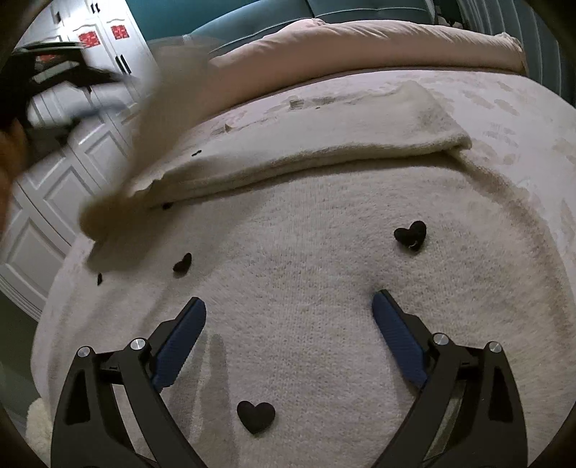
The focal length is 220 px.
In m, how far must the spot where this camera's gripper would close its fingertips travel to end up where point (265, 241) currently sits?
0.045

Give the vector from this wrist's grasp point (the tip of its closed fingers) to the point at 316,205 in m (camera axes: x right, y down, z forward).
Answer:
(0.020, -0.059, 0.031)

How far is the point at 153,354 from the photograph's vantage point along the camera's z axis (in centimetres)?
6.3

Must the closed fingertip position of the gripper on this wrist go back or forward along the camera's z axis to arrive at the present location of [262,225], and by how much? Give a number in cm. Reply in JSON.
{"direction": "forward", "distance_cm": 3.8}

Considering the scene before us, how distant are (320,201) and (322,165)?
1.86 inches

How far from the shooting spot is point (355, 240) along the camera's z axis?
126 millimetres

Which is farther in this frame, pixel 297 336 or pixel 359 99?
pixel 359 99

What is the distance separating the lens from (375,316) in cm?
9.3

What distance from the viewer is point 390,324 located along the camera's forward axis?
0.081 m

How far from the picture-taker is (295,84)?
0.567 metres

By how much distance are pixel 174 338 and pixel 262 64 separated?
723 millimetres

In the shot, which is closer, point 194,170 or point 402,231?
point 402,231

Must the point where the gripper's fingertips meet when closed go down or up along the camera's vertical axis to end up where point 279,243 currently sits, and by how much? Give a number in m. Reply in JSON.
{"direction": "up", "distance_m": 0.032}

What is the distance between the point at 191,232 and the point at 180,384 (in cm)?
13.9

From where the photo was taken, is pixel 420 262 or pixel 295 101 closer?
pixel 420 262

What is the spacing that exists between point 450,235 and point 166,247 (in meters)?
0.238

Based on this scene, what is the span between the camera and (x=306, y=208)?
6.38 inches

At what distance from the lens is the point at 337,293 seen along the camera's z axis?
0.357 ft

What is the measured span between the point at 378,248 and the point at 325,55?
2.149 ft

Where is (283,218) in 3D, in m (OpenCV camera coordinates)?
(-0.003, -0.013, 0.164)

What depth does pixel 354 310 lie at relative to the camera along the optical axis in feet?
0.325

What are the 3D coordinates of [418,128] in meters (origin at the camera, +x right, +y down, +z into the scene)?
(0.134, -0.111, 0.179)

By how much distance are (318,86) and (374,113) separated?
11.88 inches

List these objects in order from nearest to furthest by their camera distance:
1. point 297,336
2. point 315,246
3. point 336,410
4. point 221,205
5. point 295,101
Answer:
point 336,410
point 297,336
point 315,246
point 221,205
point 295,101

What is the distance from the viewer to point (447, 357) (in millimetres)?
53

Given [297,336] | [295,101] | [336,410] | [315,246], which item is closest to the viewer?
[336,410]

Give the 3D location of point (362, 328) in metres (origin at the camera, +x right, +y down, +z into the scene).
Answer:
(0.034, 0.042, 0.092)
